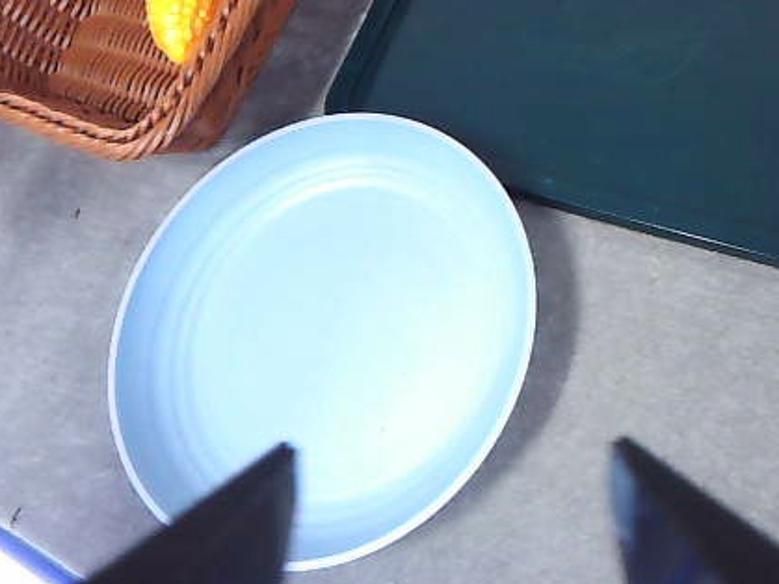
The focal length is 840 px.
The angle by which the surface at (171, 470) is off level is 63°.
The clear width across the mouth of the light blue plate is 18.0 centimeters.
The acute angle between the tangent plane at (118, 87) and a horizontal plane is 3°.
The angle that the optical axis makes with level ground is 59°.
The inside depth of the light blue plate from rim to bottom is 2.8 centimeters.
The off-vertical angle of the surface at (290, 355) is 89°.
